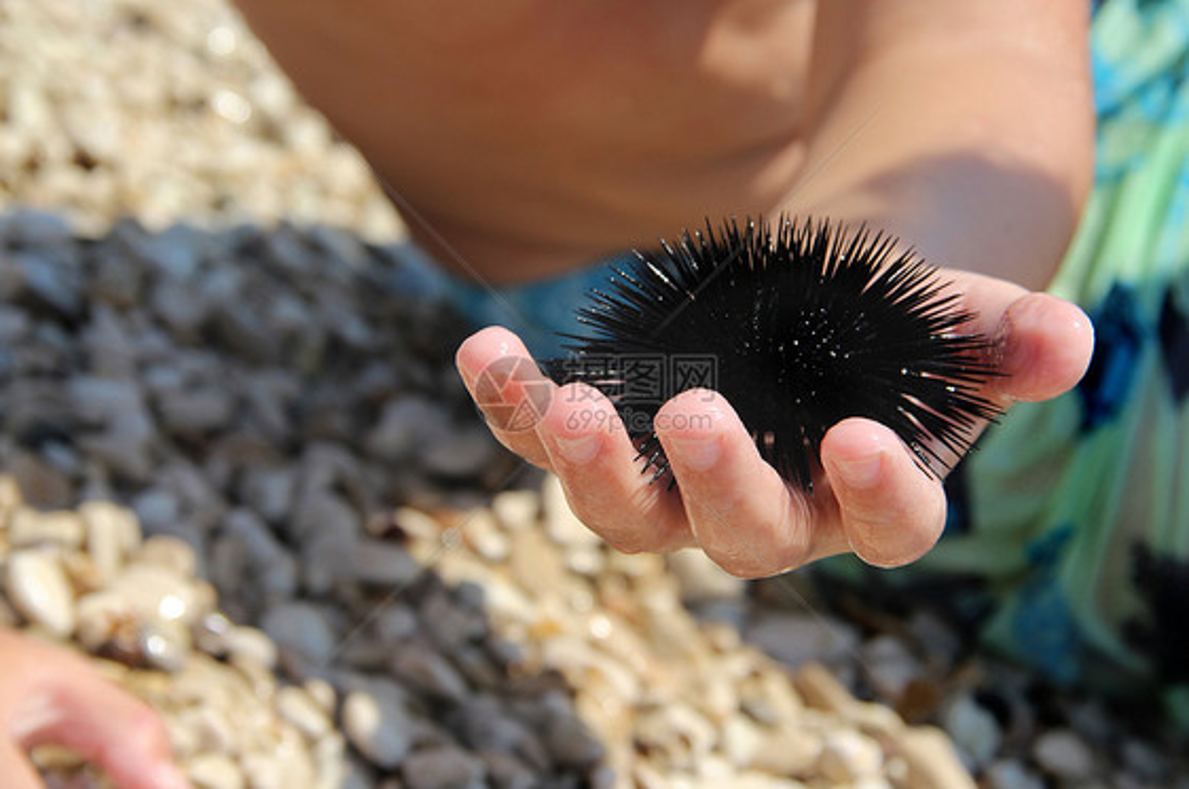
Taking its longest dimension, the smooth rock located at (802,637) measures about 32 millimeters.
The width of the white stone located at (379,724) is 20 millimeters.
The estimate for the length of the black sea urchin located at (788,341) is 79 millimeters.
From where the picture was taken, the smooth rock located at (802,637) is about 505 millimeters away.
